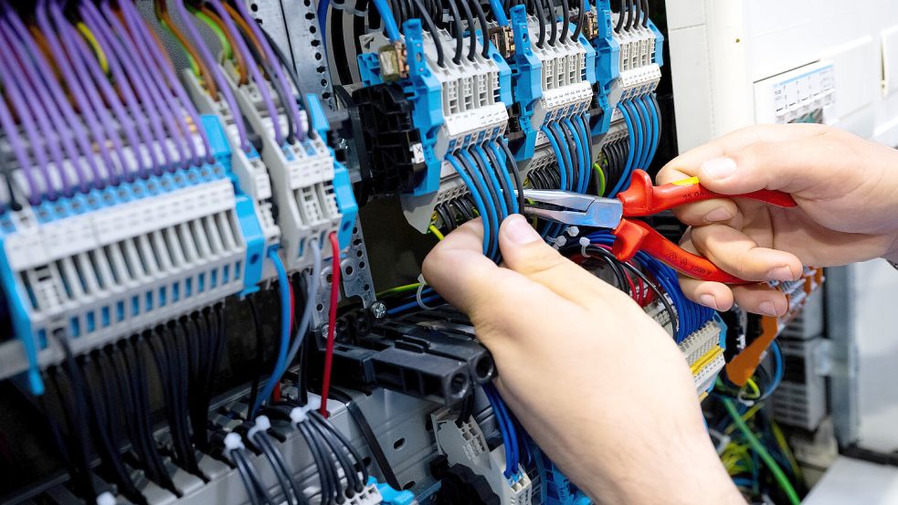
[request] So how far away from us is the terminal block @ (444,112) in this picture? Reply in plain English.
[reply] The terminal block @ (444,112) has a depth from the camera of 46.1 cm.
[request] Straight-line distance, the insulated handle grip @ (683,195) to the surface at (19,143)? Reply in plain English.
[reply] In the real scene, the insulated handle grip @ (683,195) and the surface at (19,143) are separated by 35.9 cm, point to point.
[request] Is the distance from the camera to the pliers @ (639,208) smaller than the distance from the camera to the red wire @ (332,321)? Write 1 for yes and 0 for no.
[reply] 0
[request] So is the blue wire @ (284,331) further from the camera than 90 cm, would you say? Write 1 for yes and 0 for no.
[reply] 0
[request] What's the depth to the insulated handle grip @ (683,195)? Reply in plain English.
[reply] From where the picture was taken, the insulated handle grip @ (683,195) is about 51.0 cm away.
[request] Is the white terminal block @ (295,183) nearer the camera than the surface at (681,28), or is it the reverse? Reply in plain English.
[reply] Between the white terminal block @ (295,183) and the surface at (681,28), the one closer to the camera is the white terminal block @ (295,183).
